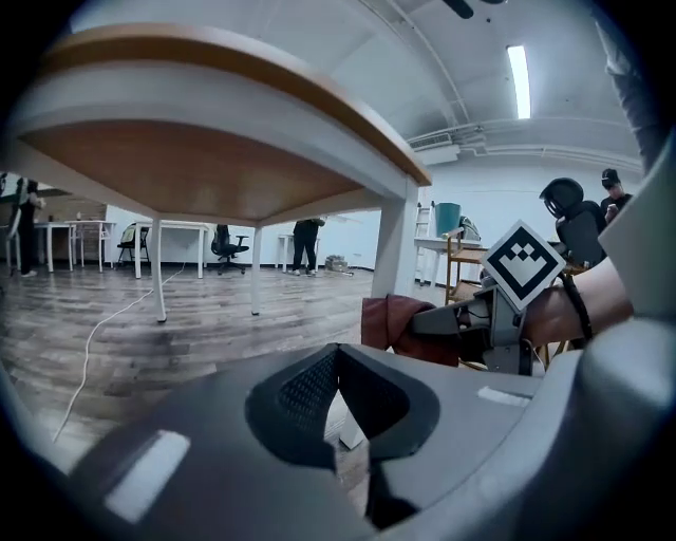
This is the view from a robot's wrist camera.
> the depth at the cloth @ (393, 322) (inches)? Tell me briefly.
Depth: 7.8in.
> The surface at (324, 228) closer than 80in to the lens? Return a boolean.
False
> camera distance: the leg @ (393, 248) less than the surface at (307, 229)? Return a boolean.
True
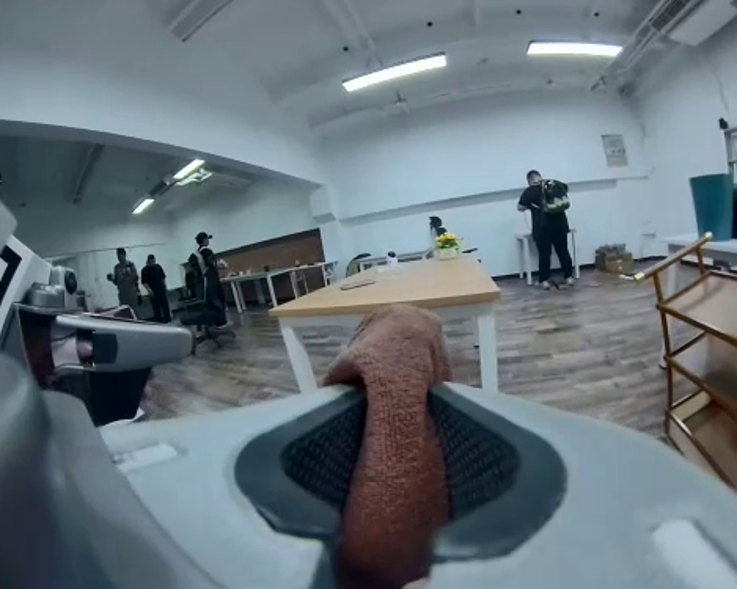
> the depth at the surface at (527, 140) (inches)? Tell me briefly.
Depth: 104.3in.
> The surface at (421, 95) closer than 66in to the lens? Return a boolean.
False
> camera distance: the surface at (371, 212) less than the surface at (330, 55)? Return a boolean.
False
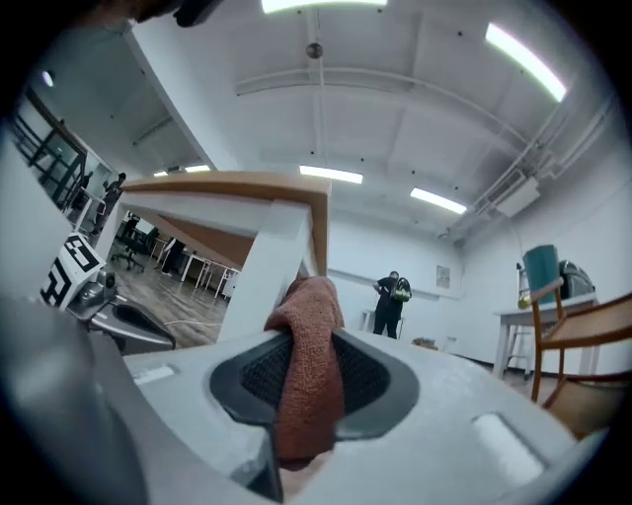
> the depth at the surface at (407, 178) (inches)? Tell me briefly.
Depth: 102.9in.
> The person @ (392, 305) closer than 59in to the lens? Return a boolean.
False
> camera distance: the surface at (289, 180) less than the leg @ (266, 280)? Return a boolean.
False
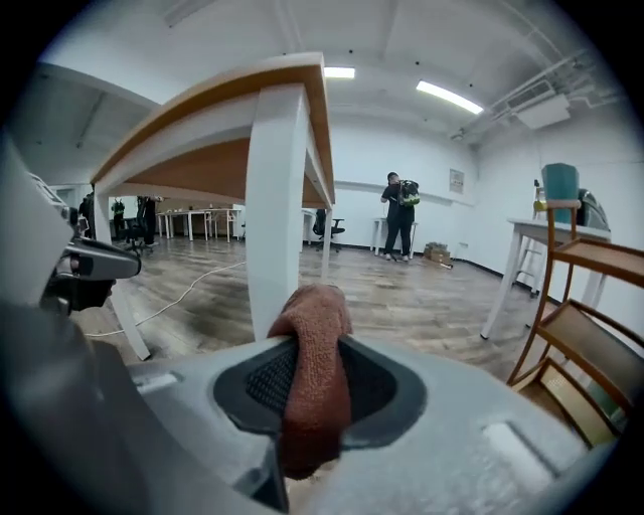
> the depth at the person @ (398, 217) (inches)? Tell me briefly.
Depth: 94.6in.
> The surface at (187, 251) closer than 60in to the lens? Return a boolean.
False
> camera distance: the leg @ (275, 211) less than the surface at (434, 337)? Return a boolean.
True
